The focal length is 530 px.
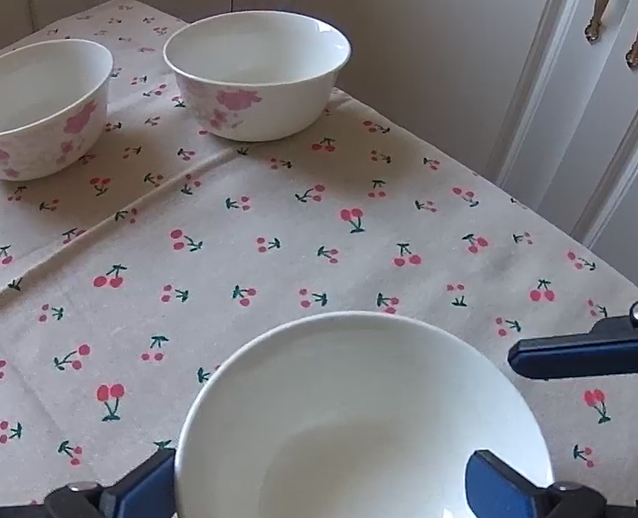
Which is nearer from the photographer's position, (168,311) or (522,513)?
(522,513)

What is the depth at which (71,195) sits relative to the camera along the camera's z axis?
27.8 cm

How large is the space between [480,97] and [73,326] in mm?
628

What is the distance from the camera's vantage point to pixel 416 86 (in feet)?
2.466

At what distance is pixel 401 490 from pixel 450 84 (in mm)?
664

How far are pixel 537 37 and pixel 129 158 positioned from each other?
0.523 meters

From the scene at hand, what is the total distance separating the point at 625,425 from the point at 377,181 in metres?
0.185

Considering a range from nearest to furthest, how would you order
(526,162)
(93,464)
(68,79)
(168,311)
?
(93,464) < (168,311) < (68,79) < (526,162)

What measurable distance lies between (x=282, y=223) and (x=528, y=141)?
51.8 centimetres

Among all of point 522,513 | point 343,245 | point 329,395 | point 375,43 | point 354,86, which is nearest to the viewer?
point 522,513

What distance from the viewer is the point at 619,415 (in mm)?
211

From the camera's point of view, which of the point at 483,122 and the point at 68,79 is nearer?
the point at 68,79

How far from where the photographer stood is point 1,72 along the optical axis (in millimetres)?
286

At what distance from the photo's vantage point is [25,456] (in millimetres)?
177

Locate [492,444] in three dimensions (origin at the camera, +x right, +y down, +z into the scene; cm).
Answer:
(5.2, 5.4, 14.6)

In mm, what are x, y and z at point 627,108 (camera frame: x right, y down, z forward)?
(360, -190, 536)

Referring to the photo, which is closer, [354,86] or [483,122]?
[483,122]

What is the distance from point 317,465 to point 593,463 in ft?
0.427

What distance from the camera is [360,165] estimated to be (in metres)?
0.308

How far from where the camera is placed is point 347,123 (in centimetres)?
33.7

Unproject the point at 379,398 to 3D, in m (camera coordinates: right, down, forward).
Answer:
(0.019, 0.043, 0.160)

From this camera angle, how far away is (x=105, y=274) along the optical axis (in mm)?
241

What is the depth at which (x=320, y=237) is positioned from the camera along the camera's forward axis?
0.880ft
